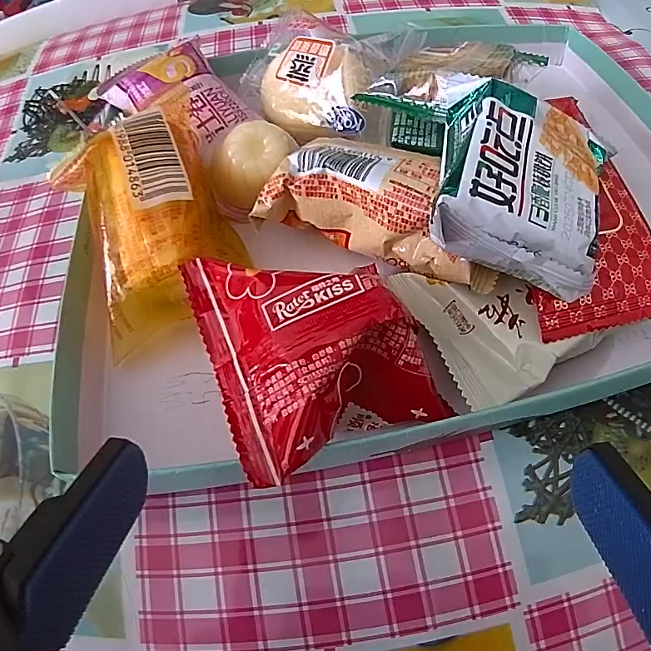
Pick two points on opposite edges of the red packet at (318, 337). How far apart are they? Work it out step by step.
Actual size ≈ 5.5 cm
Edges: (217, 379), (400, 305)
Size in the image = √((400 − 217)² + (379 − 305)²) = 197 px
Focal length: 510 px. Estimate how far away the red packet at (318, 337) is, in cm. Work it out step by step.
Distance from the camera = focal length × actual size ÷ size in the image = 510 × 5.5 ÷ 197 = 14.2 cm
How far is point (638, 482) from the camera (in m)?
0.086
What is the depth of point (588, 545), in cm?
14.5
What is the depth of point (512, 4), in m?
0.348
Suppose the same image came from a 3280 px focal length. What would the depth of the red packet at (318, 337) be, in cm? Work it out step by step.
Distance from the camera = focal length × actual size ÷ size in the image = 3280 × 5.5 ÷ 197 = 91.6 cm
